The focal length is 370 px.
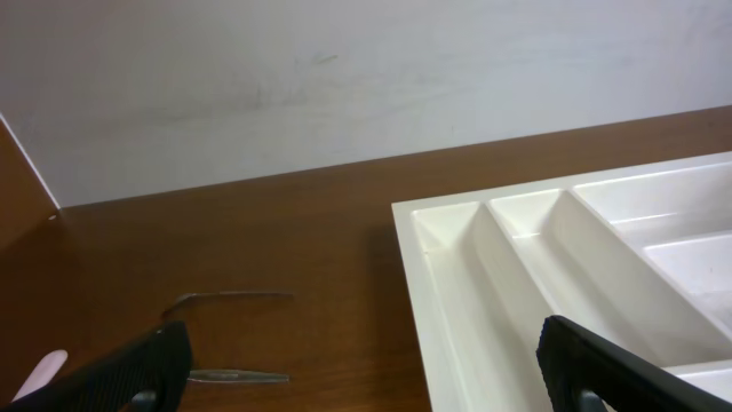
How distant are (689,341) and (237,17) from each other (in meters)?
0.587

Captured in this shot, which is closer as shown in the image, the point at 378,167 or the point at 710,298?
the point at 710,298

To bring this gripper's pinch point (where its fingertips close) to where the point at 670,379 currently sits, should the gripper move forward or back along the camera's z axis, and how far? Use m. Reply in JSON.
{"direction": "back", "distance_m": 0.034}

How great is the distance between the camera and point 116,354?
0.072m

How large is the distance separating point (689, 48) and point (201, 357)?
0.760 metres

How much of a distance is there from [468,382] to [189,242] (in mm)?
380

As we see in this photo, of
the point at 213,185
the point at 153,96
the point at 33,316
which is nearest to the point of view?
the point at 33,316

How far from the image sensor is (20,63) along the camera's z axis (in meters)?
0.529

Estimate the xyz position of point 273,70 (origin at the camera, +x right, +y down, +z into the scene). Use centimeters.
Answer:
(-13.7, -20.1, 54.4)

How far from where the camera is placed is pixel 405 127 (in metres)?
0.592

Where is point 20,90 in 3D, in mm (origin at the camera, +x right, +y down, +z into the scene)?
(-514, -172, 545)

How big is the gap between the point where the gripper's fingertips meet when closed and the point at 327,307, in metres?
0.257

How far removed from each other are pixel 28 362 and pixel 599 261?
51.9cm

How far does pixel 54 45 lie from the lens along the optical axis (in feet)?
1.705

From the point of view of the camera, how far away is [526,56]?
54.7cm

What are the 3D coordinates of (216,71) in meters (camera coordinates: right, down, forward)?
(-0.221, -0.199, 0.542)

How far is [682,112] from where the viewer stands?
597 millimetres

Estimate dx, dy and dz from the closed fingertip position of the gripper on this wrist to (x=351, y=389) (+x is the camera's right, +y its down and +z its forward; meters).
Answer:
(-0.010, 0.098, 0.173)

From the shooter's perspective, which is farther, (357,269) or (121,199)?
(121,199)

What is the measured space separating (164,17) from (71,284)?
36.7 cm

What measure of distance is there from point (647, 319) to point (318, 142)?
0.474 meters

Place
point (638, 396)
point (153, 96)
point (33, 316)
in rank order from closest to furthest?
point (638, 396), point (33, 316), point (153, 96)

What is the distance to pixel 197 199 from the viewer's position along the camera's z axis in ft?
1.917

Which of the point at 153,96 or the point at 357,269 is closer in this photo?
the point at 357,269

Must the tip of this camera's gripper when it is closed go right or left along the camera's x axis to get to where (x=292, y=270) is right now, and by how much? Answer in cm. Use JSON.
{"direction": "left", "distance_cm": 7.9}

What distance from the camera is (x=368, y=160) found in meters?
0.613

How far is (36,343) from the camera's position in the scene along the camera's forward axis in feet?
1.171
